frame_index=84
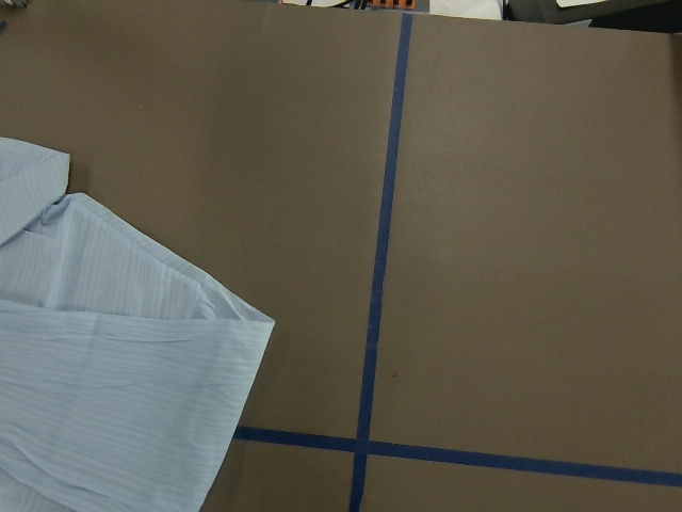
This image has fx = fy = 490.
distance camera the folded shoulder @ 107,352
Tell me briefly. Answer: 40.4 cm from the camera.
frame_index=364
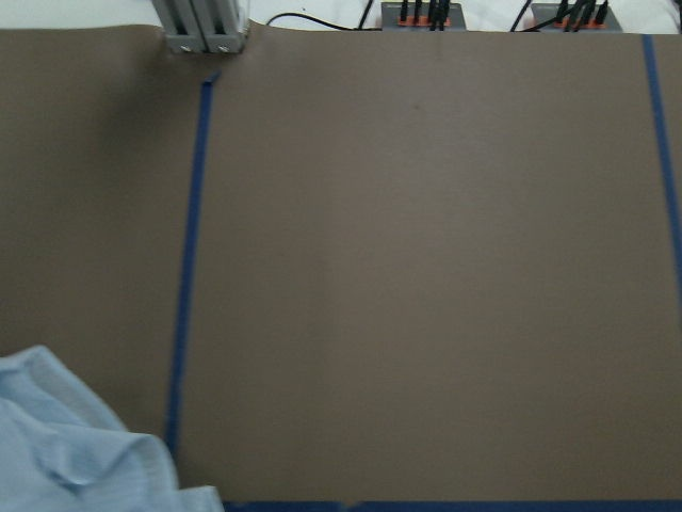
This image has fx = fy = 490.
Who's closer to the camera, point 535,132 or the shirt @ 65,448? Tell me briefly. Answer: The shirt @ 65,448.
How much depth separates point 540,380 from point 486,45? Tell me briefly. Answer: Depth difference is 8.1 cm.
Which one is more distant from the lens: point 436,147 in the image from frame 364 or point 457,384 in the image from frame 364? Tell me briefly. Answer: Point 436,147 in the image from frame 364 is deeper.
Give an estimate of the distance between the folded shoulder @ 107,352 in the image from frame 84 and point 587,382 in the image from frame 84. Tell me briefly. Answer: My estimate is 39.1 cm.
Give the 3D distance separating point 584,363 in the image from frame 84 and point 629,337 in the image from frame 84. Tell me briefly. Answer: Around 4.4 cm.
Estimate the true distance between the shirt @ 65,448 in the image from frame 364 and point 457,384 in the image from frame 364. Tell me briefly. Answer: Looks like 28.6 cm.
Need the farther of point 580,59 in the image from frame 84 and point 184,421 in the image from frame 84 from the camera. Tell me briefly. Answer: Farther: point 580,59 in the image from frame 84
